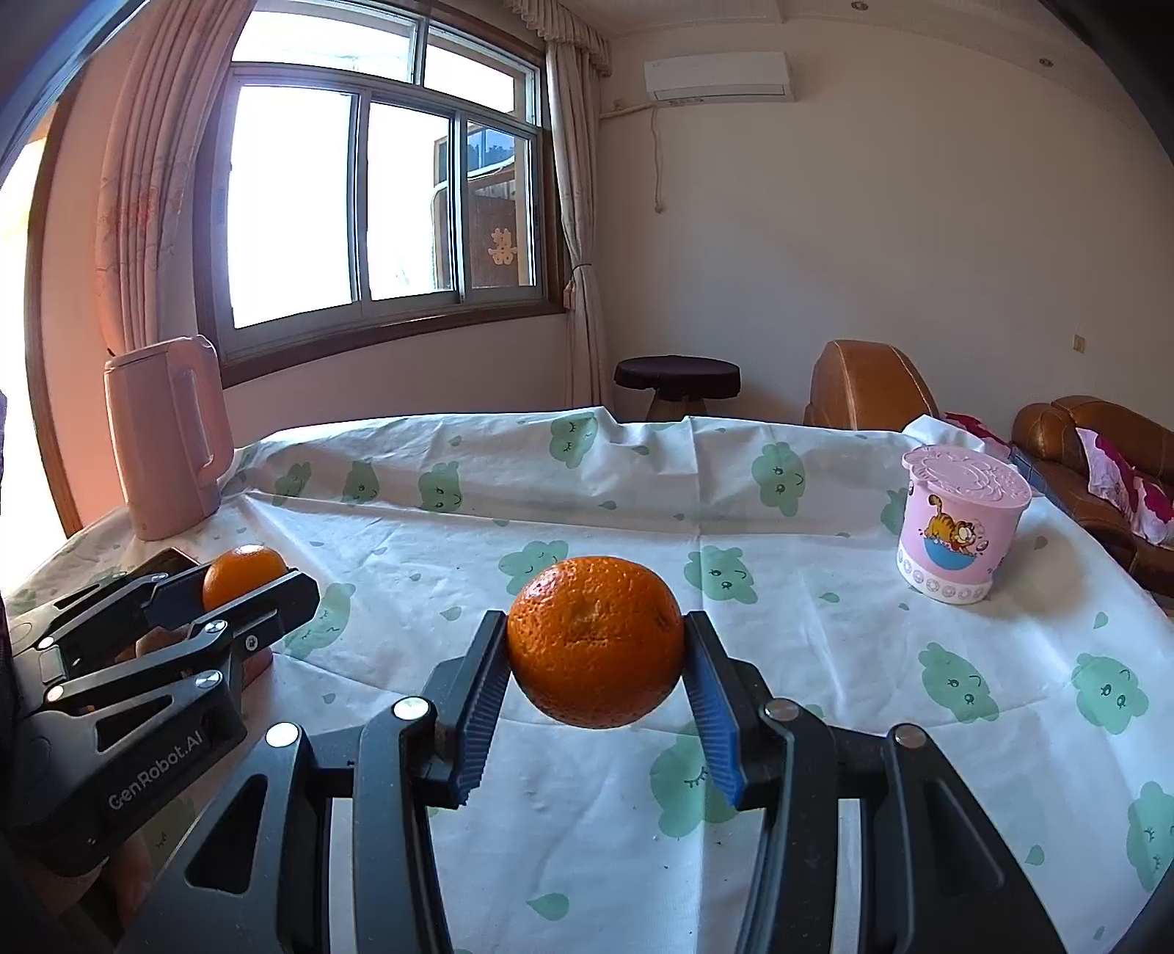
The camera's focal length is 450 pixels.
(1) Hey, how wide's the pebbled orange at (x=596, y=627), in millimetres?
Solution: ~42 mm
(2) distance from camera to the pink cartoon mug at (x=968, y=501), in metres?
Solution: ~0.200 m
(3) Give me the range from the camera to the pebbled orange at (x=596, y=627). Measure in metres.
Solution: ~0.098 m
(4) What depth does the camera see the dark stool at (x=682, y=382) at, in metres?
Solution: ~1.880 m
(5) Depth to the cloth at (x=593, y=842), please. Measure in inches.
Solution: ~5.1 in
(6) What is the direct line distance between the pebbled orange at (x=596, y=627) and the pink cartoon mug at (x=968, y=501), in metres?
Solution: ~0.248 m
